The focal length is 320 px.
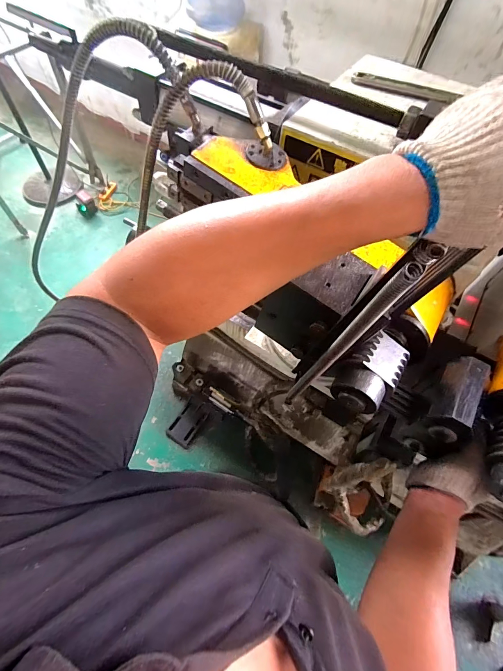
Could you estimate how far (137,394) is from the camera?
24.7cm

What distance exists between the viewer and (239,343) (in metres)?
1.333

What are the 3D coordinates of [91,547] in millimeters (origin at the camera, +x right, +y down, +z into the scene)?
(-91, 121, 175)

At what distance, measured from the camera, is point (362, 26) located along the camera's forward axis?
139.8 cm

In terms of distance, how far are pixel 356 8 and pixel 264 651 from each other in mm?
1993

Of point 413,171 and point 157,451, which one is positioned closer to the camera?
point 413,171

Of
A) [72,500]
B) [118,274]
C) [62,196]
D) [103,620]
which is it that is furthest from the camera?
[62,196]

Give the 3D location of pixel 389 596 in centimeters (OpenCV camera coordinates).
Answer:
(17.5, 33.3, 39.8)

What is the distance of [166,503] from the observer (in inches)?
9.63

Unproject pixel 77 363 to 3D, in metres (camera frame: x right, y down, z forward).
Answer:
(-0.118, 0.019, 0.211)

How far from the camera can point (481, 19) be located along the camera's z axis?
1.226m

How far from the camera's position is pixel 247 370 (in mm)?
1433

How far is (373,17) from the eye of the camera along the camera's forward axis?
4.469ft

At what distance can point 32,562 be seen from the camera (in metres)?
0.151

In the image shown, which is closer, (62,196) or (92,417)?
(92,417)

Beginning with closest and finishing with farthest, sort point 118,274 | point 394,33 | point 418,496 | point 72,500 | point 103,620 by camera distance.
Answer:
1. point 103,620
2. point 72,500
3. point 118,274
4. point 418,496
5. point 394,33

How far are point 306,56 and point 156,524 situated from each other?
2025mm

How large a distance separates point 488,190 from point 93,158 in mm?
2637

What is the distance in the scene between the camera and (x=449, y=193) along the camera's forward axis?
0.185 m

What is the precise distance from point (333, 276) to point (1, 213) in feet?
8.593

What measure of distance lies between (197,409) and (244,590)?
4.469ft

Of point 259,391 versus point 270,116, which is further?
point 259,391

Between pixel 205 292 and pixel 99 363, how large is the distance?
3.55 inches
